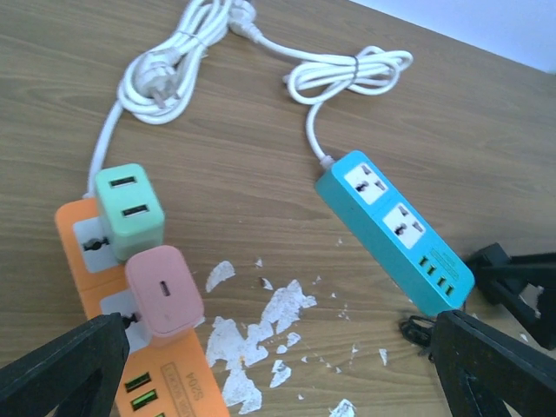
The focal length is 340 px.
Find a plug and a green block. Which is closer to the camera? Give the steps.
Plug: at (413, 255), depth ≈ 28.4 cm
Green block: at (132, 215), depth ≈ 16.9 cm
Comparison: 16.9 < 28.4
Closer to the camera: green block
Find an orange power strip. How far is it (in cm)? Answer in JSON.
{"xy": [168, 381], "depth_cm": 18.1}
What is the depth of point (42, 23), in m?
0.292
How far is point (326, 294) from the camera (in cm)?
27.3
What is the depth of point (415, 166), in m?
0.388
